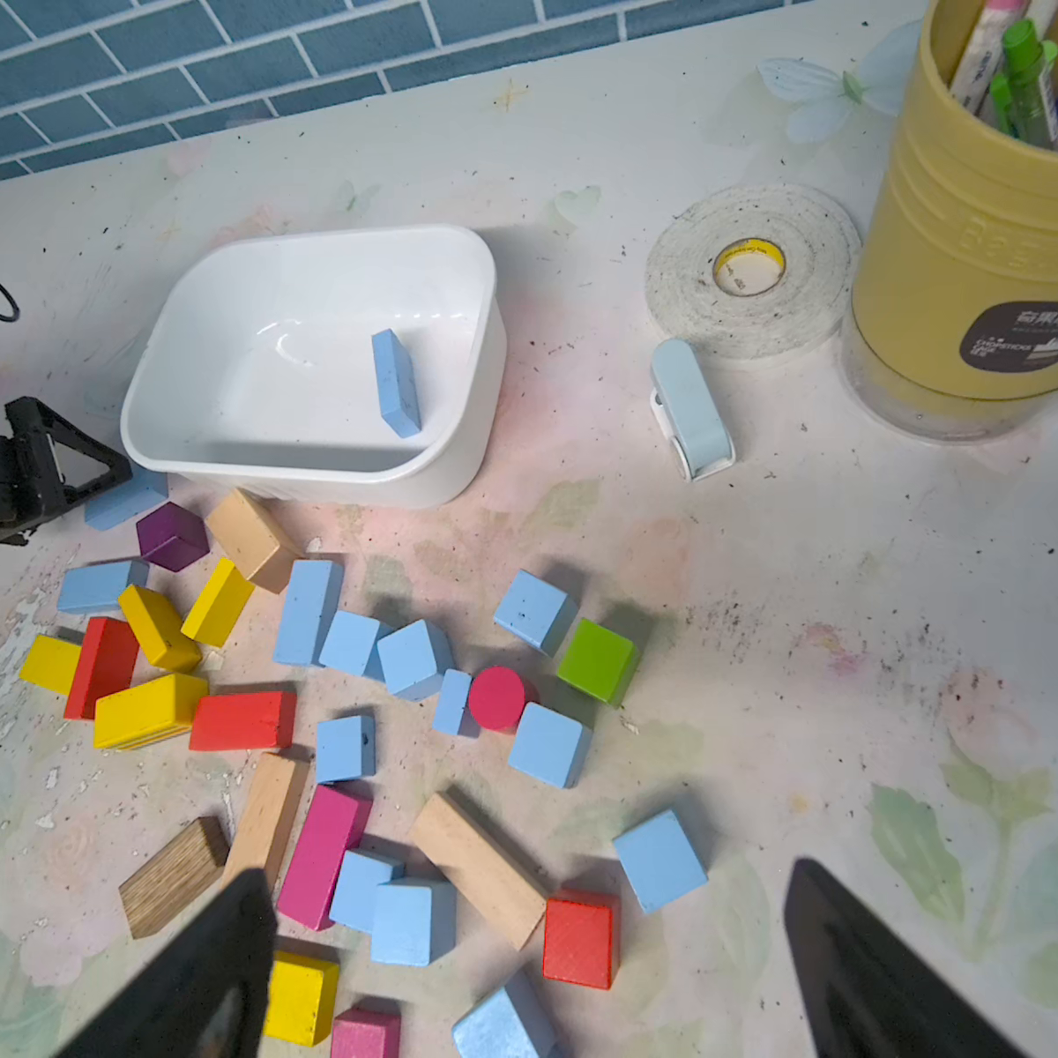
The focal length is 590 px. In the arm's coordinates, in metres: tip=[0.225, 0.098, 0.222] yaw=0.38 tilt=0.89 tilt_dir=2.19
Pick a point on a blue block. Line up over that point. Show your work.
Blue block: at (656, 853)
Where the gripper would land: (637, 842)
Gap right in the image ≈ 0.008 m
Gap up in the image ≈ -0.004 m
Image right, in the arm's axes = (cos(yaw), sin(yaw)) = (cos(0.38), sin(0.38)) = (0.929, 0.371)
Image up, in the arm's axes = (-sin(yaw), cos(yaw)) = (-0.371, 0.929)
Move = gap right × image right + gap up × image up = 0.008 × (0.929, 0.371) + (-0.004) × (-0.371, 0.929) = (0.009, -0.001) m
Goal = tip + move = (0.225, 0.098) + (0.009, -0.001) = (0.234, 0.097) m
Distance to move = √(0.009² + (-0.001)²) = 0.009 m
Lined up before moving (within 0.02 m)? 0.009 < 0.02, so yes
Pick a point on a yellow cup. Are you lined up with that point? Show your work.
Yellow cup: at (1026, 251)
Where the gripper would land: (637, 842)
Gap right in the image ≈ 0.153 m
Gap up in the image ≈ 0.175 m
Image right, in the arm's axes = (cos(yaw), sin(yaw)) = (cos(0.38), sin(0.38)) = (0.929, 0.371)
Image up, in the arm's axes = (-sin(yaw), cos(yaw)) = (-0.371, 0.929)
Move = gap right × image right + gap up × image up = 0.153 × (0.929, 0.371) + 0.175 × (-0.371, 0.929) = (0.077, 0.219) m
Goal = tip + move = (0.225, 0.098) + (0.077, 0.219) = (0.302, 0.317) m
Distance to move = √(0.077² + 0.219²) = 0.232 m
Lined up (within 0.02 m)? 0.232 ≥ 0.02, so no
